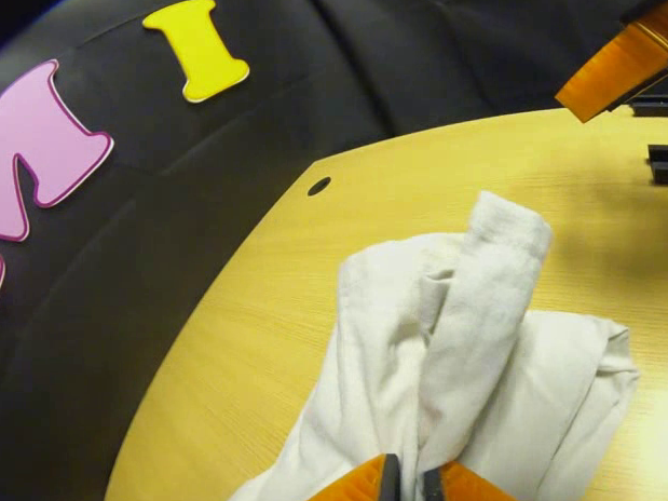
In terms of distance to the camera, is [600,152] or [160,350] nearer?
[600,152]

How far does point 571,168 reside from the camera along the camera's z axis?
309 millimetres

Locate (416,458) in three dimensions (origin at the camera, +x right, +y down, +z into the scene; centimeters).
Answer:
(3.0, 9.7, 11.5)

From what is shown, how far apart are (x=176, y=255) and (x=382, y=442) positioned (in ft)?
1.93

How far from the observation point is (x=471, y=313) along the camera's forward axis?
0.13m

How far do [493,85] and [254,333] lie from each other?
2.865 feet

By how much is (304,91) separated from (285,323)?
2.047 feet

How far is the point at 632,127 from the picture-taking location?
0.969ft

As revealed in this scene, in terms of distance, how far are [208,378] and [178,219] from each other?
0.34 metres

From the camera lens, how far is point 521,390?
0.455 ft

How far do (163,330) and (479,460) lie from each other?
62.5 centimetres

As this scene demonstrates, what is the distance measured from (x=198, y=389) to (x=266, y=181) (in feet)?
1.56

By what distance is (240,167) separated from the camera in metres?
0.67

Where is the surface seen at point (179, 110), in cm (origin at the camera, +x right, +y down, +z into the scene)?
(-30.0, -30.1, 55.4)

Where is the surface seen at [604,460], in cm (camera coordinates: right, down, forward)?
(14.5, 12.9, 11.2)

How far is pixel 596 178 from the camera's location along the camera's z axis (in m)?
0.28

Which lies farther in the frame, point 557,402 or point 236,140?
point 236,140

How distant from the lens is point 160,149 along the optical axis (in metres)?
0.55

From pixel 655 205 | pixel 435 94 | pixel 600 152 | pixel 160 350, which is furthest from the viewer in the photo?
pixel 435 94

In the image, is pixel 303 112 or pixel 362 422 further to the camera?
pixel 303 112

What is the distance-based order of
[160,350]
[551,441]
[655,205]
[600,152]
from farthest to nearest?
1. [160,350]
2. [600,152]
3. [655,205]
4. [551,441]

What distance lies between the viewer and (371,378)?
0.16 meters

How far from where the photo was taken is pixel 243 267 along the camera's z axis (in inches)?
24.21
